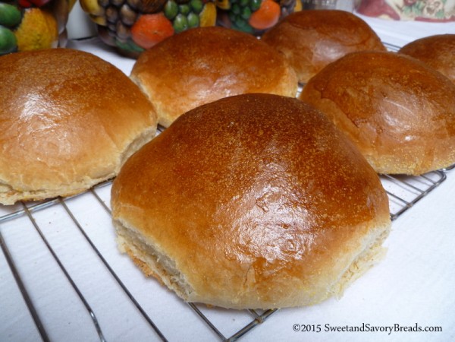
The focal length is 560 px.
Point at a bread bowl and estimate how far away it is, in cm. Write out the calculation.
Position in the image: (209, 71)
Endpoints: (132, 77), (287, 63)
Size in pixels = √((287 - 132)² + (77 - 63)²) = 156 px
Real size ≈ 11.5 cm
Depth = focal length × real size / size in pixels = 560 × 11.5 / 156 = 41.3 cm
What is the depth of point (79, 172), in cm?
33.4
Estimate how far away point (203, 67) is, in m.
0.404
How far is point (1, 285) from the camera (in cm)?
28.9
